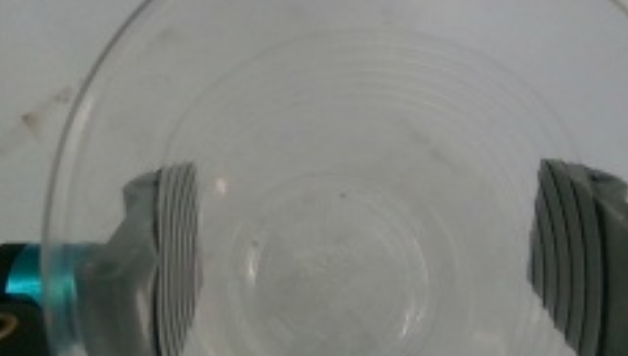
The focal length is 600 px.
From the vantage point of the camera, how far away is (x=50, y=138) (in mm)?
241

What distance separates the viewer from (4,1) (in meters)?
0.271

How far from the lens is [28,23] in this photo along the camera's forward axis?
26.6 cm

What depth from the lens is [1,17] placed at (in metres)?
0.267

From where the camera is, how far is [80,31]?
26.4 centimetres

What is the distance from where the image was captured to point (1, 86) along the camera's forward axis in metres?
0.252

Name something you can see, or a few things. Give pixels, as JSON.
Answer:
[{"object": "single clear cup", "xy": [396, 261]}]
